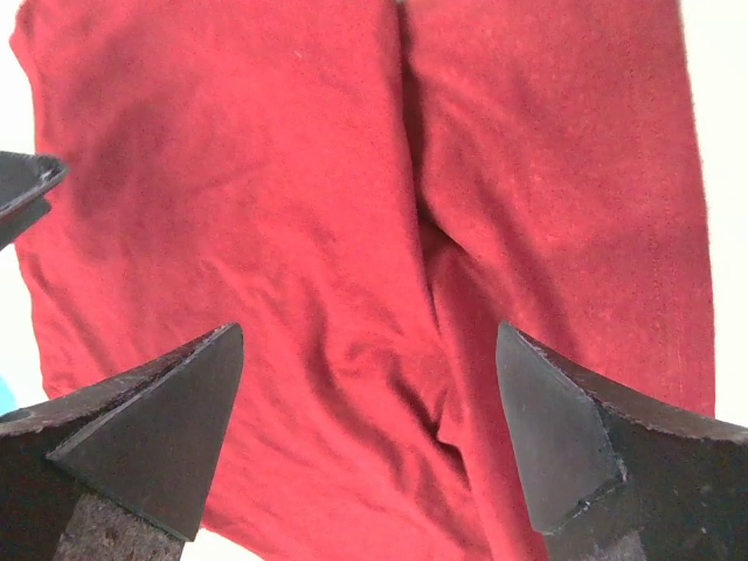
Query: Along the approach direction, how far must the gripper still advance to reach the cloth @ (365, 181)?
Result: 13.0 cm
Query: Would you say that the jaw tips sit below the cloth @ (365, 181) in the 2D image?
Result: yes
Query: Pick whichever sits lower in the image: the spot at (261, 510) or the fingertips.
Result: the spot at (261, 510)
